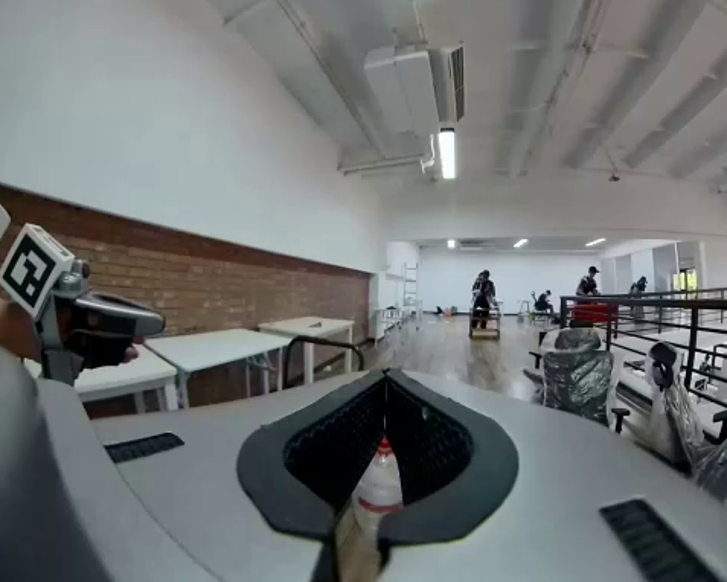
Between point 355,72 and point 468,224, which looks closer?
point 355,72

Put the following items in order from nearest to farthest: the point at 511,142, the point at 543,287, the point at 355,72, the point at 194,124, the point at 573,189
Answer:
the point at 194,124 → the point at 355,72 → the point at 511,142 → the point at 573,189 → the point at 543,287

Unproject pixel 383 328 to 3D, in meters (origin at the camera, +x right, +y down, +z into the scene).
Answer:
(0.416, 0.800, 4.889)

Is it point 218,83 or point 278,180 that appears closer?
point 218,83

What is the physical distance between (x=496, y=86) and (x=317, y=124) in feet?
7.143

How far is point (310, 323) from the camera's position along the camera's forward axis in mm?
2273

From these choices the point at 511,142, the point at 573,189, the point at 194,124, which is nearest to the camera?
the point at 194,124

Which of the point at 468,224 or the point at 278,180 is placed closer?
the point at 278,180

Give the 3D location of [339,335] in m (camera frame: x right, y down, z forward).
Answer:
(-0.372, 0.688, 3.520)

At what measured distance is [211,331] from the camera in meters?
1.587

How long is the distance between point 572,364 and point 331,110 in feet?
10.876

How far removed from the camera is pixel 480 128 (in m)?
2.534

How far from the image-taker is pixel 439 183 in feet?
13.369

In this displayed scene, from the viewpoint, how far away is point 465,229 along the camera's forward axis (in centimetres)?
391.3

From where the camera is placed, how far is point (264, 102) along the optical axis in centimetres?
155.2

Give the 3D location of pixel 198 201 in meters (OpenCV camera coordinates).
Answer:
(-1.082, -0.545, 1.268)

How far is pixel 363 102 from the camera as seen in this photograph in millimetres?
2185

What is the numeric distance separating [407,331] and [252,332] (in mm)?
4610

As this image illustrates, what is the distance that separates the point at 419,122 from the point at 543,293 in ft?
18.491

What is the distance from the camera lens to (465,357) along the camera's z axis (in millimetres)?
3570

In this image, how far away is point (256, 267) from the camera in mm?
1977

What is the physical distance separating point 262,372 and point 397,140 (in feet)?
10.999

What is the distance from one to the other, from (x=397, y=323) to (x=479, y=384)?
3814 mm
